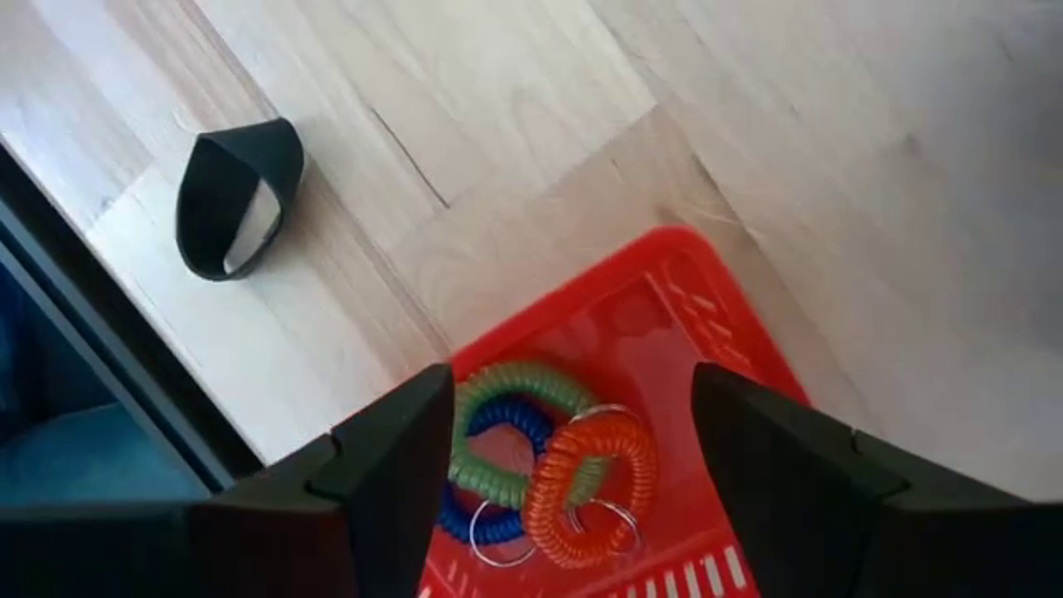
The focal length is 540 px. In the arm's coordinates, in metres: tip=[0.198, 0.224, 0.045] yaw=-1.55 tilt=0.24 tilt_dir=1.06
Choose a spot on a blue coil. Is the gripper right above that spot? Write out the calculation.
Blue coil: at (510, 409)
Going straight down, the gripper lands at: (603, 315)
Gap right in the picture ≈ -0.027 m
Gap up in the picture ≈ -0.028 m
Picture right, in the arm's axes = (cos(yaw), sin(yaw)) = (cos(-1.55), sin(-1.55)) = (0.021, -1.000)
Picture up, in the arm's axes = (-sin(yaw), cos(yaw)) = (1.000, 0.021)
Move = gap right × picture right + gap up × picture up = -0.027 × (0.021, -1.000) + (-0.028) × (1.000, 0.021) = (-0.029, 0.026) m
Goal = tip + move = (0.198, 0.224) + (-0.029, 0.026) = (0.169, 0.250) m
Length of the move = √((-0.029)² + 0.026²) = 0.039 m
Lined up (within 0.02 m)? 0.039 ≥ 0.02, so no
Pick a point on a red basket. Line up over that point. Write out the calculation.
Red basket: at (648, 316)
Going straight down, the gripper lands at: (603, 315)
Gap right in the picture ≈ 0.013 m
Gap up in the picture ≈ 0.001 m
Picture right, in the arm's axes = (cos(yaw), sin(yaw)) = (cos(-1.55), sin(-1.55)) = (0.021, -1.000)
Picture up, in the arm's axes = (-sin(yaw), cos(yaw)) = (1.000, 0.021)
Move = gap right × picture right + gap up × picture up = 0.013 × (0.021, -1.000) + 0.001 × (1.000, 0.021) = (0.001, -0.013) m
Goal = tip + move = (0.198, 0.224) + (0.001, -0.013) = (0.199, 0.211) m
Length of the move = √(0.001² + (-0.013)²) = 0.013 m
Already lined up (within 0.02 m)? 0.013 < 0.02, so yes
